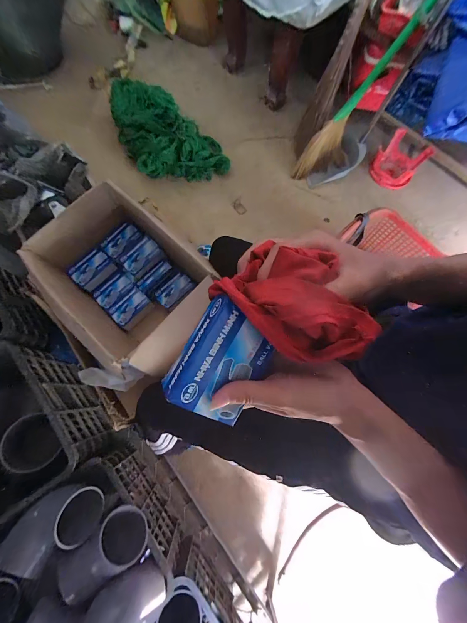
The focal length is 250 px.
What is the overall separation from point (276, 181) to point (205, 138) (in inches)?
15.84

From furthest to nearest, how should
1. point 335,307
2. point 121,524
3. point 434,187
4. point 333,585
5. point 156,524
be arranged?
point 434,187, point 333,585, point 156,524, point 121,524, point 335,307

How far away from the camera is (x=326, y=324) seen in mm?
189

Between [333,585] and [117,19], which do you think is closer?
[333,585]

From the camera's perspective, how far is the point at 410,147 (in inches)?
48.04

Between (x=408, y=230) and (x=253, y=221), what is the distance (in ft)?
2.074

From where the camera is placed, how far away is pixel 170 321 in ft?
1.469

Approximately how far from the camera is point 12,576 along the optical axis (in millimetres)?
450

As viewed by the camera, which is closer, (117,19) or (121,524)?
(121,524)

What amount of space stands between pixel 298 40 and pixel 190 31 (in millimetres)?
1073

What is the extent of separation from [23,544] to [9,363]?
1.209ft

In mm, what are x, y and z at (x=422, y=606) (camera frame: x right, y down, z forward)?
(785, 1223, 1034)

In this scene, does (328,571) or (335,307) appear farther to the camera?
(328,571)

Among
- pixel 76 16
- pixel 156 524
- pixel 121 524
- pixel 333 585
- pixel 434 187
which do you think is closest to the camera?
pixel 121 524

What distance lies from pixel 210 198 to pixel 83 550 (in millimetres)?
1232

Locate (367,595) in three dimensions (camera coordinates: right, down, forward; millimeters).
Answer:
(549, 1166, 1022)

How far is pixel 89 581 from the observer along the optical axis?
0.471 metres

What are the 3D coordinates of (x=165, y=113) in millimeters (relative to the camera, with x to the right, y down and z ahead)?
(-324, -939, 1180)

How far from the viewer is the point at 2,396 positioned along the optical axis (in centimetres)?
58.3

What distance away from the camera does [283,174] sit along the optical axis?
49.58 inches

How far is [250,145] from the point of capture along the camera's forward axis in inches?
50.91

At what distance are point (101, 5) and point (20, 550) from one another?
2332 mm

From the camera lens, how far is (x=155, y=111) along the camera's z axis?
116.7 centimetres
